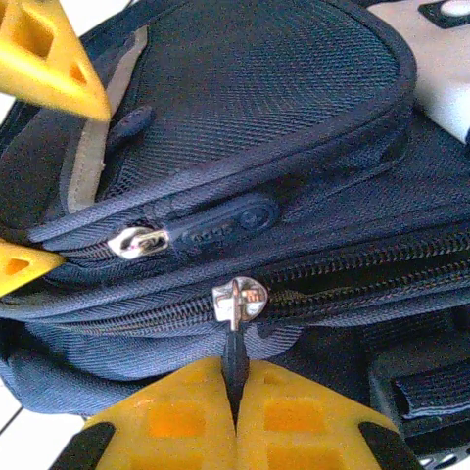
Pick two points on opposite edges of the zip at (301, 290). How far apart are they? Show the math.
Real size ≈ 1.5 cm
Edges: (294, 260), (308, 318)
Size in the image = √((308 - 294)² + (318 - 260)²) = 60 px
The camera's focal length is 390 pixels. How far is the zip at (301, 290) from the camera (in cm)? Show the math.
Distance = focal length × real size / size in the image = 390 × 1.5 / 60 = 9.8 cm
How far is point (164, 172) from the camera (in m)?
0.112
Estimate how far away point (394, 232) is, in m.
0.097
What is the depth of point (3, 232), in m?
0.118
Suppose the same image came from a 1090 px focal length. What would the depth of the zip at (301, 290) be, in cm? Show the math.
Distance = focal length × real size / size in the image = 1090 × 1.5 / 60 = 27.2 cm
